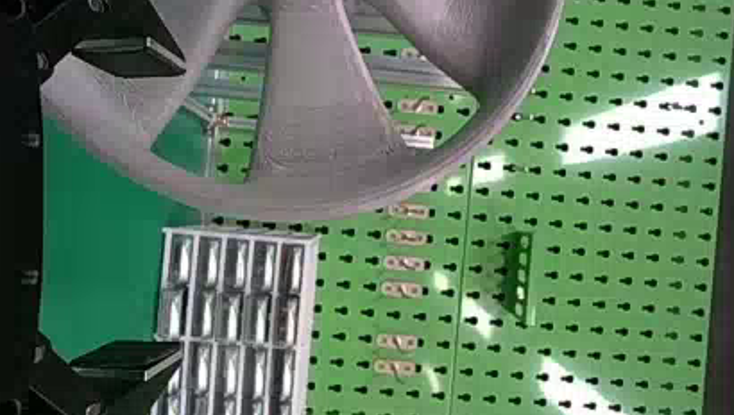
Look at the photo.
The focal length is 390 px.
What's the distance to the drawer cabinet @ (240, 338) from the camera position? Answer in centimetres. About 57.7 centimetres
Depth to point (153, 90), please. Answer in centimetres. About 19.6 centimetres
How far off is point (652, 204) from whoever took this picture? Answer in centimetres. About 75.0 centimetres
point (625, 188) further than 30 centimetres from cam Yep
Point (226, 143) is further than point (262, 245) by how much? Answer in centimetres. About 14.6 centimetres
Guess how far point (163, 269) is from the lens. Answer in centimetres. About 58.4 centimetres
I'm wondering how far the drawer cabinet @ (240, 338) is from point (153, 90). Answer in centimetres. About 46.7 centimetres
